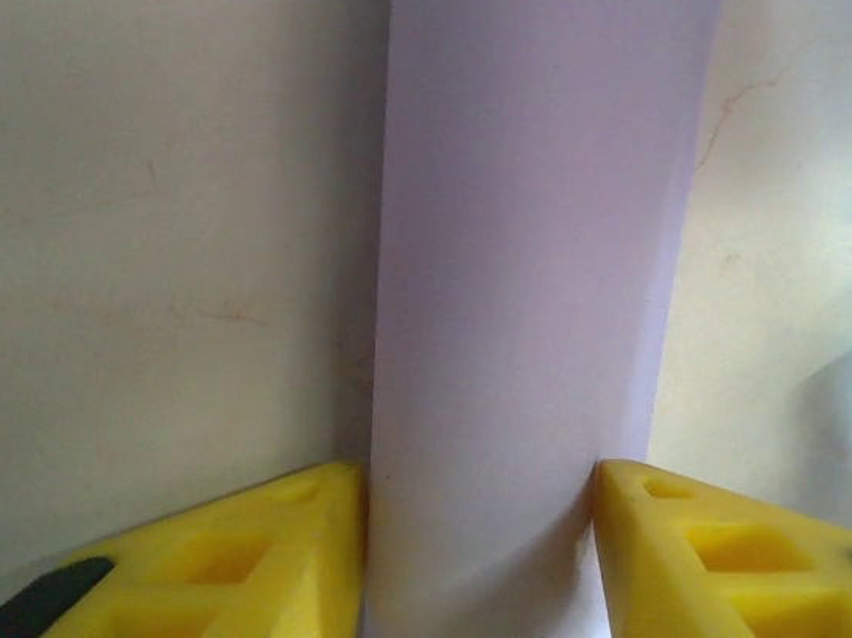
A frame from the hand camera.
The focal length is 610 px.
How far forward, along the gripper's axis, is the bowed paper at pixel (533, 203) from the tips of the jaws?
About 0.5 in.
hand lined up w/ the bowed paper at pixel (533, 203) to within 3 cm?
No.
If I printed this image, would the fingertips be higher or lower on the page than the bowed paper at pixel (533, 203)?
Lower.
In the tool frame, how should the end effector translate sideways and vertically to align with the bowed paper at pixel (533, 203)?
Right by 0.3 in; up by 1.6 in.
